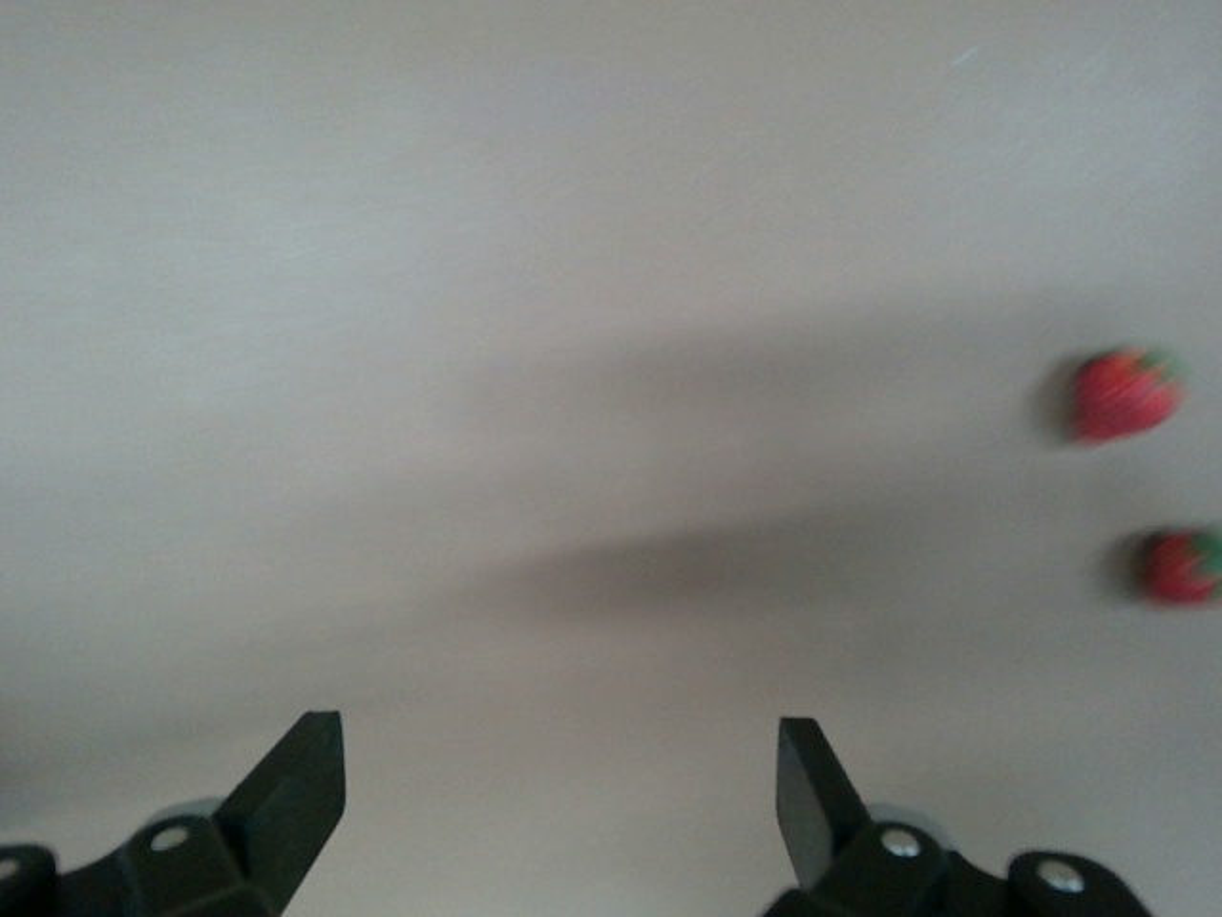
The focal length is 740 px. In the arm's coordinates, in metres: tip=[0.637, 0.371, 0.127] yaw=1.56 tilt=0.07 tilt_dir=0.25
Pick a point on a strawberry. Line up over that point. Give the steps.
Strawberry: at (1127, 390)
Where the gripper would land: (578, 551)
Offset right in the image: about 0.198 m
Offset up in the image: about 0.062 m
Image right, in the arm's axes = (cos(yaw), sin(yaw)) = (cos(1.56), sin(1.56)) = (0.011, 1.000)
Image up, in the arm's axes = (-sin(yaw), cos(yaw)) = (-1.000, 0.011)
Move = offset right * image right + offset up * image up = 0.198 * (0.011, 1.000) + 0.062 * (-1.000, 0.011) = (-0.060, 0.199) m
New position = tip + move = (0.637, 0.371) + (-0.060, 0.199) = (0.577, 0.570) m
Length of the move = sqrt((-0.060)^2 + 0.199^2) = 0.208 m
Lined up before moving (within 0.02 m)? 0.208 >= 0.02, so no
